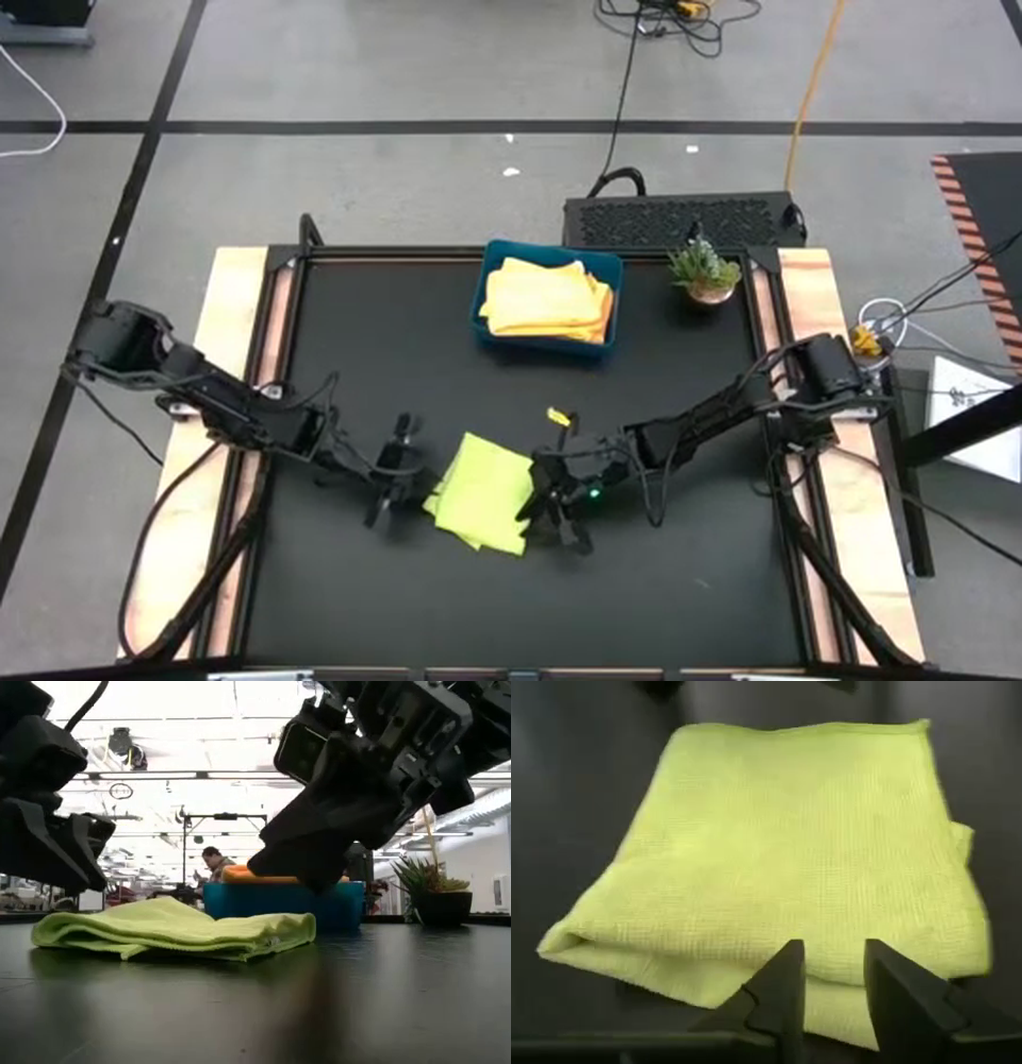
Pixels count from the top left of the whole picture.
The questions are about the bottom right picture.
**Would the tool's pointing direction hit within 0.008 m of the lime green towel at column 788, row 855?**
no

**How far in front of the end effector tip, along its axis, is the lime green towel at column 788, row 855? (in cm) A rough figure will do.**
Along where the gripper points, the separation between its tips and the lime green towel at column 788, row 855 is 9 cm.

